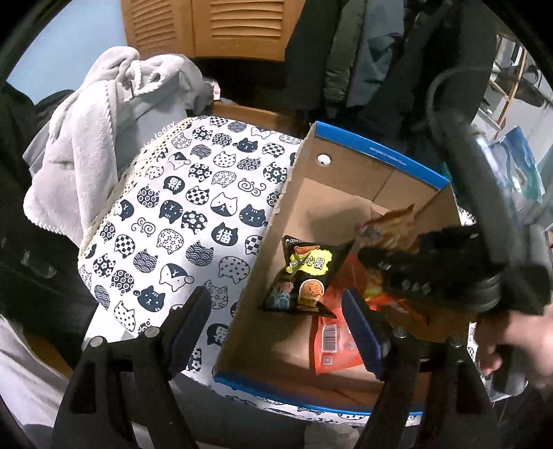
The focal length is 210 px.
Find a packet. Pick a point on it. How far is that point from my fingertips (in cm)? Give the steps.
Where the fingertips would meet: at (274, 288), depth ≈ 13.1 cm
Packet: at (298, 287), depth ≈ 21.1 cm
Forward = object depth - fingertip depth = 21.1 - 13.1 = 8.0 cm
Right of the fingertips ≈ 2.4 cm
Down from the fingertips ≈ 2.1 cm
Distance = sqrt(forward^2 + right^2 + down^2) = sqrt(8.0^2 + 2.4^2 + 2.1^2) = 8.6 cm
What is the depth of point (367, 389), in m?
0.195
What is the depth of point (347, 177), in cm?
31.5
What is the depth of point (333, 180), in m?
0.332
